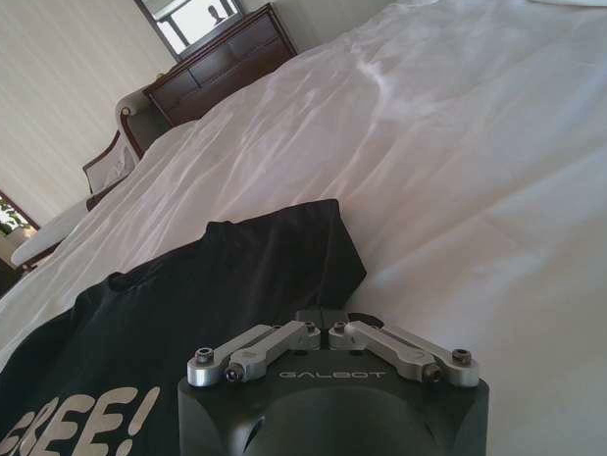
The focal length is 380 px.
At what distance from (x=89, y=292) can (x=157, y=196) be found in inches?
12.82

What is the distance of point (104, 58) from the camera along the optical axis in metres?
3.108

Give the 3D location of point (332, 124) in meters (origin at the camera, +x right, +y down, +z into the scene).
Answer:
(0.042, -0.148, 0.546)

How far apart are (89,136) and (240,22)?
1.797 meters

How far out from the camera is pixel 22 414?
0.336 m

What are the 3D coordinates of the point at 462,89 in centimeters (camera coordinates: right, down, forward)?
(16.9, -14.7, 40.7)

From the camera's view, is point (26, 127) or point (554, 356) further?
point (26, 127)

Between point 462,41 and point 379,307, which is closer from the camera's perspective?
point 379,307

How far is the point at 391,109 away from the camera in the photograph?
48.1cm

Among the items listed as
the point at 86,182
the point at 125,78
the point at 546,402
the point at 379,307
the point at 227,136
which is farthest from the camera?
the point at 86,182

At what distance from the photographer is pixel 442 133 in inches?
13.89

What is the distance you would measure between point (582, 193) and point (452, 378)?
0.162 metres

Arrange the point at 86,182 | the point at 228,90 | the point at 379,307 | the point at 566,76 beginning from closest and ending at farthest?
the point at 379,307, the point at 566,76, the point at 228,90, the point at 86,182

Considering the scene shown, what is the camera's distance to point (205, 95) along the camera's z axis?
284.2cm

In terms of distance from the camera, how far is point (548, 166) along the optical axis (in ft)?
0.812

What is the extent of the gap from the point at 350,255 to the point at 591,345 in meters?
0.153

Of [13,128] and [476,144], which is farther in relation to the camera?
[13,128]

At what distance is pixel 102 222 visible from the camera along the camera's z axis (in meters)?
0.864

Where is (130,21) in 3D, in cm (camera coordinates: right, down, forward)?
(-135.8, -163.0, 298.0)

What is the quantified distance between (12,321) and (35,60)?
3400mm

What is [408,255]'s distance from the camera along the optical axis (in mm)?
259

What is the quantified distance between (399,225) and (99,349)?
29.0 cm

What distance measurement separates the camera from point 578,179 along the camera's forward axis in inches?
8.91
